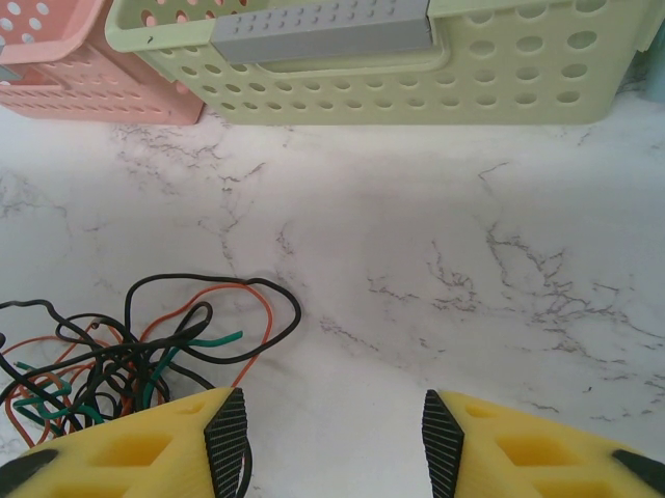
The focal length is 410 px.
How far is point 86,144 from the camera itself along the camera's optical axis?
11.74 inches

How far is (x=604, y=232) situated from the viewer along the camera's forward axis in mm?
157

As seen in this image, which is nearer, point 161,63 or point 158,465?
point 158,465

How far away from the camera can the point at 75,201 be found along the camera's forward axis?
0.931ft

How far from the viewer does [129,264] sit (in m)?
0.247

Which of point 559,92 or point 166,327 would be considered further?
point 166,327

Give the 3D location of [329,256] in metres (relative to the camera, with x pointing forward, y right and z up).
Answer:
(0.198, -0.001, -0.002)

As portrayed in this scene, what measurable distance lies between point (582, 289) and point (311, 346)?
4.47 inches

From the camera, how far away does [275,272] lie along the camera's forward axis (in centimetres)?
20.7

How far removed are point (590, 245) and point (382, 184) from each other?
91mm

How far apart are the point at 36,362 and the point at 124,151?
146mm

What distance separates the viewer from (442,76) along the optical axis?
0.505ft

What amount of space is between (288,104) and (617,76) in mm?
135

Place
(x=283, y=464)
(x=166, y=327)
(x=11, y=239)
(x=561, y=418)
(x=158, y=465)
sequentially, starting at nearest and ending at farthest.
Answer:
(x=158, y=465)
(x=561, y=418)
(x=283, y=464)
(x=166, y=327)
(x=11, y=239)

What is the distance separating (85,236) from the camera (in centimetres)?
26.9

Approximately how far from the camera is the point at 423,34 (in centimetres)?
12.1

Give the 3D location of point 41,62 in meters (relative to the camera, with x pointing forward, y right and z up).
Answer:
(0.196, -0.141, 0.092)
